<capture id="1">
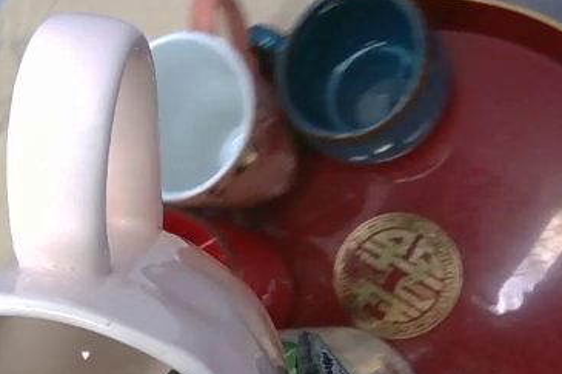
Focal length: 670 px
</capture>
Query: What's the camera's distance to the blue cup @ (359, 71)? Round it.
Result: Approximately 38 cm.
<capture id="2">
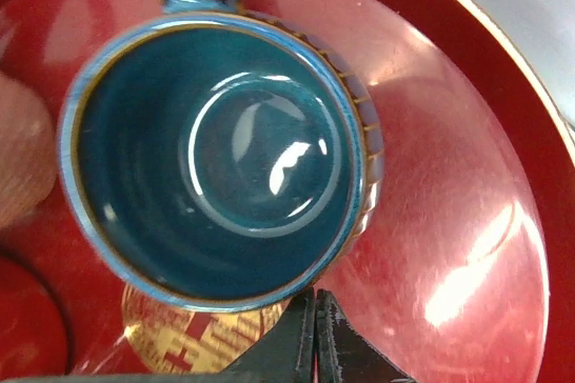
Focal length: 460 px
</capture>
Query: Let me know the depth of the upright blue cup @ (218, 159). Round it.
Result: About 15 cm.
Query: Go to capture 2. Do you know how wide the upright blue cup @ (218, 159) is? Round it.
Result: Approximately 8 cm.
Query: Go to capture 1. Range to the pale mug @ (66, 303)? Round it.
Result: 10 cm or so.
